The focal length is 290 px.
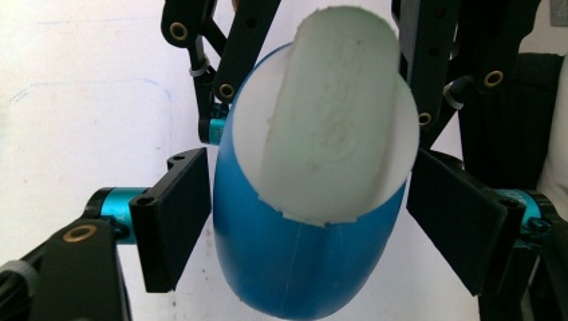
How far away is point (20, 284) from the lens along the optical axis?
0.061 metres

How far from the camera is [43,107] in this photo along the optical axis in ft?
1.024

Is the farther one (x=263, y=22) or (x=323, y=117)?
(x=263, y=22)

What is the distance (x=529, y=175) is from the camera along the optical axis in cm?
39.3

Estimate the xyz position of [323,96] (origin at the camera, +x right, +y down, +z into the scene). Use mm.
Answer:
(8, -14, 62)

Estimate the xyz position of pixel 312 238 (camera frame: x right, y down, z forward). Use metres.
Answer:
(0.007, 0.020, 0.074)

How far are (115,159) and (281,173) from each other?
295 mm

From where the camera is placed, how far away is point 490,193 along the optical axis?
0.250ft

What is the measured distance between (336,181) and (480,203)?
41 millimetres

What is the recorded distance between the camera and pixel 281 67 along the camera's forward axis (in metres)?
0.073

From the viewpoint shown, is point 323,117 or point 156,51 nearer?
point 323,117

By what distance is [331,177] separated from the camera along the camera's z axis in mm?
65

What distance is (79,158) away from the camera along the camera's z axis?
304 mm

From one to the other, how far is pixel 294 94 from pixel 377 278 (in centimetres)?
27.0

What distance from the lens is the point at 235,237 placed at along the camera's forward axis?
0.309 feet

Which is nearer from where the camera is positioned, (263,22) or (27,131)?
(263,22)

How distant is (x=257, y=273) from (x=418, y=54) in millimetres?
111

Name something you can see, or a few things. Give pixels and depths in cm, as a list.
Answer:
- blue bottle (308,261): 7.8 cm
